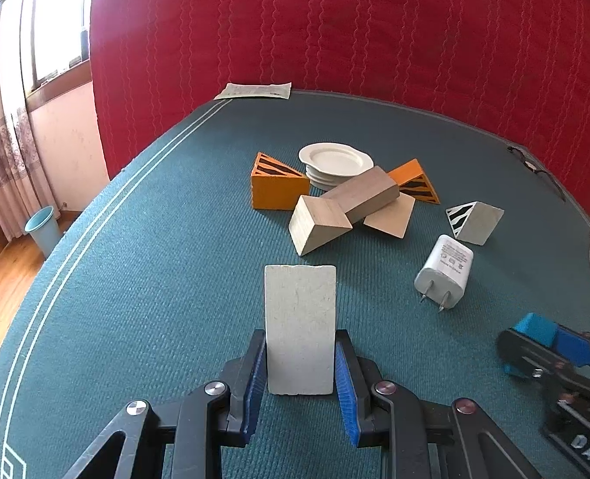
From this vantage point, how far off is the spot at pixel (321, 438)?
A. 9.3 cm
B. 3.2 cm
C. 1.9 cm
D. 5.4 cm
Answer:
A
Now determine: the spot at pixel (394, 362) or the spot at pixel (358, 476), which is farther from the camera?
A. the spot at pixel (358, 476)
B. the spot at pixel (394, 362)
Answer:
B
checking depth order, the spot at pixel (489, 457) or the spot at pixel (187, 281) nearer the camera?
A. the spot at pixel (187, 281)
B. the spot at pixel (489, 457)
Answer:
B
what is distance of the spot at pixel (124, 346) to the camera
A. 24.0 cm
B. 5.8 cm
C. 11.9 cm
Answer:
C
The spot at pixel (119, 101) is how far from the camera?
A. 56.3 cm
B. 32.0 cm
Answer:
A
